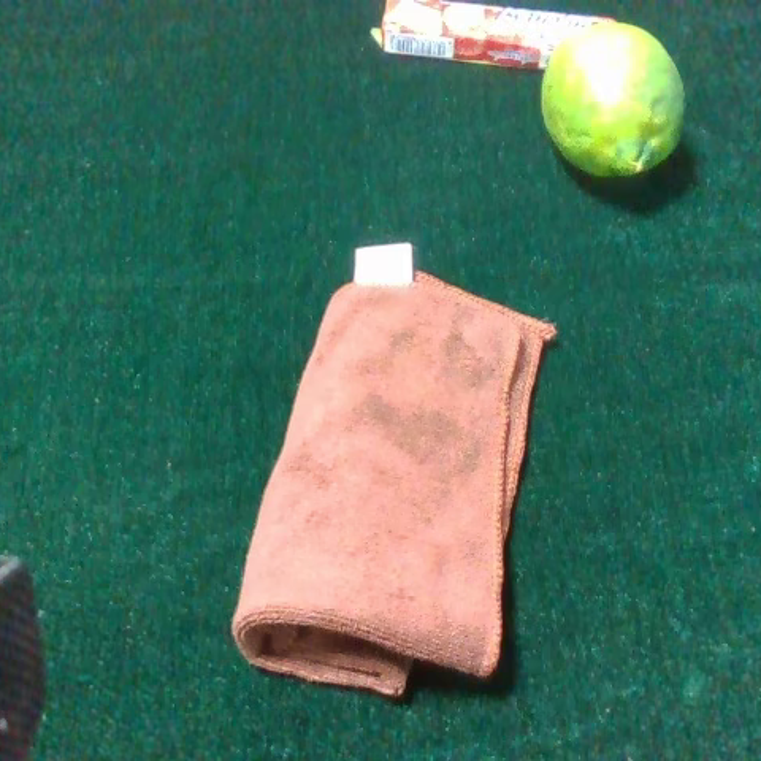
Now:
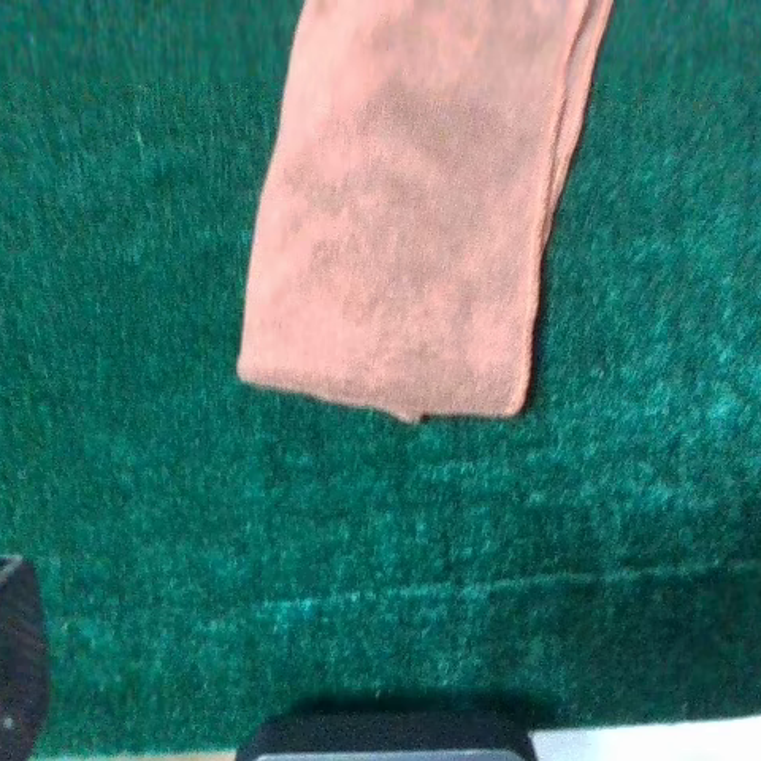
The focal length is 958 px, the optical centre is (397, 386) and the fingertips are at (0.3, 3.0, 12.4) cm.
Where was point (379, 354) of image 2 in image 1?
[362, 591]
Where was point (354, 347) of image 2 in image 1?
[339, 585]
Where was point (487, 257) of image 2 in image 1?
[455, 529]
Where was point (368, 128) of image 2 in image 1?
[354, 426]
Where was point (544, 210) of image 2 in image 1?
[501, 500]
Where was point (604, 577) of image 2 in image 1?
out of view
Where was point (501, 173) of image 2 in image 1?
[462, 467]
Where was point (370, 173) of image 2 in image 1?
[355, 459]
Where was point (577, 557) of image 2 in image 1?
out of view
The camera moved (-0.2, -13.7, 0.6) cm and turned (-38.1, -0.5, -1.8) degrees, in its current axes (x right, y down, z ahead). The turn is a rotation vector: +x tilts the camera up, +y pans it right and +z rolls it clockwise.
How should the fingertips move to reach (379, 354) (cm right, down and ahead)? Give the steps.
Match in image 1: (362, 591)
Lens distortion: small
Without the rotation = (362, 591) rotated by (38.1, 0.5, 1.8) degrees = (372, -83)
Parallax in y = -83 - 354 = -437 px
Pixels from centre = -83 - 386 = -469 px
Depth = (focal length * move down - pixels from centre * move ahead) / parallax = (958 * (-13.7) - (-469) * 0.6) / (-437) = (-13124.6 - (-281.4)) / (-437) = -12843.2 / (-437) = 29.4 cm
Right of the camera = (x - centre x) * depth / focal length = (379 - 397) * 29.4 / 958 = -0.6 cm
Down from the camera = (y - centre y) * depth / focal length = (354 - 386) * 29.4 / 958 = -1.0 cm
From the fingertips = (right, down, depth) - fingertips = (-0.6, -1.0, 29.4) - (0.3, 3.0, 12.4) = (-0.9, -4.0, 17.0) cm
Between the fingers? no
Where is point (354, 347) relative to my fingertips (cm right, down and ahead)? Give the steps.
Match in image 1: (339, 585)
Lens distortion: small
Without the rotation = (339, 585) rotated by (38.1, 0.5, 1.8) degrees = (347, -91)
Parallax in y = -91 - 347 = -438 px
Pixels from centre = -91 - 386 = -477 px
Depth = (focal length * move down - pixels from centre * move ahead) / parallax = (958 * (-13.7) - (-477) * 0.6) / (-438) = (-13124.6 - (-286.2)) / (-438) = -12838.4 / (-438) = 29.3 cm
Right of the camera = (x - centre x) * depth / focal length = (354 - 397) * 29.3 / 958 = -1.3 cm
Down from the camera = (y - centre y) * depth / focal length = (347 - 386) * 29.3 / 958 = -1.2 cm
From the fingertips = (right, down, depth) - fingertips = (-1.3, -1.2, 29.3) - (0.3, 3.0, 12.4) = (-1.6, -4.2, 16.9) cm
Between the fingers? no
